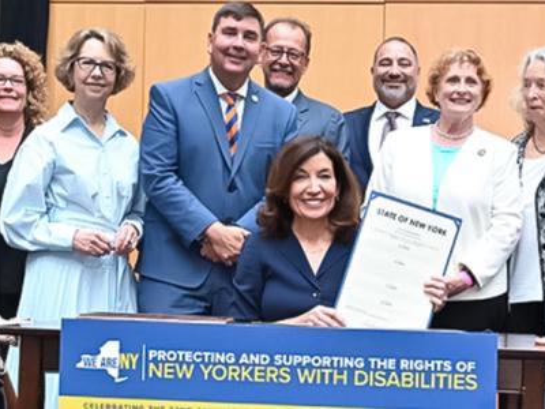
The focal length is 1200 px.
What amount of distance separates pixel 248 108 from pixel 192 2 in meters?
3.03

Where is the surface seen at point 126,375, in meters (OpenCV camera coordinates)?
(-0.36, 0.42, 2.98)

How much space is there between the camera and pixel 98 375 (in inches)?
117

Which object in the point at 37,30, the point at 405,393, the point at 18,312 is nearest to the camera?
the point at 405,393

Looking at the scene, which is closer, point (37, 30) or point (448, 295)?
point (448, 295)

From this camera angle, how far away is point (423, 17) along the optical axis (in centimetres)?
681

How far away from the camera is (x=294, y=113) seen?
4.16m

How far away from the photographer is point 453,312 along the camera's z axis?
3809 mm

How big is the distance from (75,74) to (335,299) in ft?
4.36

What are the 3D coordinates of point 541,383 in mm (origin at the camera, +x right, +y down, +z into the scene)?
(672, 447, 2983)

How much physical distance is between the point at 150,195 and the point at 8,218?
485mm

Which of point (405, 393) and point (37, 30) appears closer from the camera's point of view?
point (405, 393)

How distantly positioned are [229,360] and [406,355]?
0.44 meters

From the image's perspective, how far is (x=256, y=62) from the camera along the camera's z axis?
4.18m

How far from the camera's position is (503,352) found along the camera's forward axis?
2940 mm

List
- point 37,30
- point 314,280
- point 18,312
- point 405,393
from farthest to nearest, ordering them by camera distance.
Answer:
point 37,30 → point 18,312 → point 314,280 → point 405,393

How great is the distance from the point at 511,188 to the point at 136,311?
134cm

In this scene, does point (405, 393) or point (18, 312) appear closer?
point (405, 393)

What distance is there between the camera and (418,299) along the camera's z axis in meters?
3.18

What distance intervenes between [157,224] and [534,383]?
1520mm

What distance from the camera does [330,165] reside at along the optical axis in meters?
3.62

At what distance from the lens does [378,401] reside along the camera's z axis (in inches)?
115

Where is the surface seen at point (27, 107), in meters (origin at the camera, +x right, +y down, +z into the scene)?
(-0.94, -0.38, 4.64)
